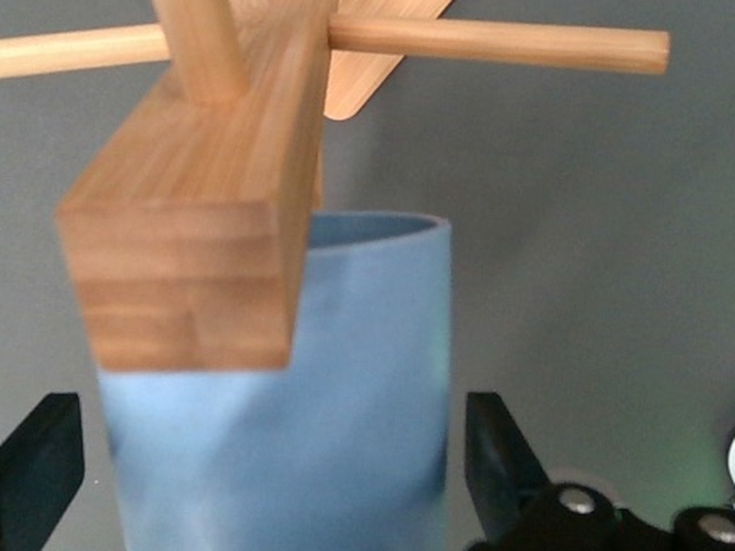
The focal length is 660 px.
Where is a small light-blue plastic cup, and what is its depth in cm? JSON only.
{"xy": [296, 477], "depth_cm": 11.1}
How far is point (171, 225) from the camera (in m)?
0.075
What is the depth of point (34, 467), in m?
0.126
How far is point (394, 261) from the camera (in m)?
0.115
